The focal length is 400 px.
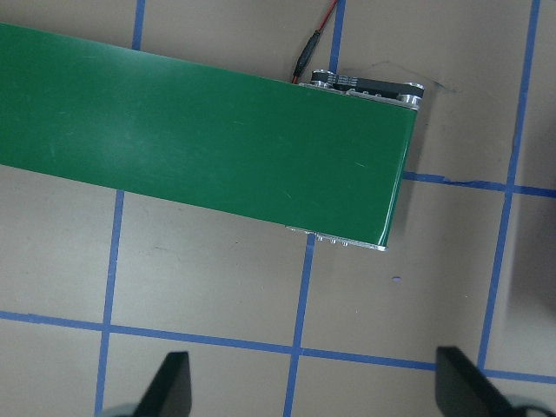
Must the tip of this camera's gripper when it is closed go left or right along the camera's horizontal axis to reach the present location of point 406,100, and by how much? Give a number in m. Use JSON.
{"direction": "right", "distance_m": 0.121}

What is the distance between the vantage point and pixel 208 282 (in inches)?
20.11

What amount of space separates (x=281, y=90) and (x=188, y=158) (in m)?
0.123

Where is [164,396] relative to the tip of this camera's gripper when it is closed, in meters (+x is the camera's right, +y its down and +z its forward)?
(-0.045, -0.005, -0.045)

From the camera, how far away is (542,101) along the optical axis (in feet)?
1.626

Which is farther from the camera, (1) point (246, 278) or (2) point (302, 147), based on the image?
(1) point (246, 278)

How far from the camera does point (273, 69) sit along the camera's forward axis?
49.4 cm

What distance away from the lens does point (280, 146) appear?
1.411 ft

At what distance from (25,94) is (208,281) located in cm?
29.4

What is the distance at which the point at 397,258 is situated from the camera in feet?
1.667

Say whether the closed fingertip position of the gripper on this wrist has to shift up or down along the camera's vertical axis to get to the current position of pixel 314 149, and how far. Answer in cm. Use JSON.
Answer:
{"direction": "up", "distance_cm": 12.0}

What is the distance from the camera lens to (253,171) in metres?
0.431

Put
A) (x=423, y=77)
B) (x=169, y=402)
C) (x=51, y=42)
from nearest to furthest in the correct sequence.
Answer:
(x=169, y=402) < (x=51, y=42) < (x=423, y=77)

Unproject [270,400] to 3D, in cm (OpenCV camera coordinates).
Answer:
(-1.6, 25.4, 52.1)

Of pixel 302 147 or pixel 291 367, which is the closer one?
pixel 302 147

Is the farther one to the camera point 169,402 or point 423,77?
point 423,77

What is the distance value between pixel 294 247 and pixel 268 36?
263 mm

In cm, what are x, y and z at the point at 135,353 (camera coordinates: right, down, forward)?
(-19.1, 19.0, 51.7)

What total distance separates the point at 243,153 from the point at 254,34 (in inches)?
6.50

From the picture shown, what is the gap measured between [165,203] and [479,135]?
1.318ft

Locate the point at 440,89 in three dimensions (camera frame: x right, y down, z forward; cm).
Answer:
(19.5, -14.3, 49.5)

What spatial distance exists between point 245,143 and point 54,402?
16.76 inches

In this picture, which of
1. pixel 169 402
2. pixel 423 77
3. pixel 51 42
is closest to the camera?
pixel 169 402

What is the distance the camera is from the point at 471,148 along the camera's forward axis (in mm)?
499

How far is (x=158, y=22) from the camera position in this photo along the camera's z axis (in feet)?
1.605

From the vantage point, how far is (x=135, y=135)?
0.430m

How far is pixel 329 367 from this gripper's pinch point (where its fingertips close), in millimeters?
391
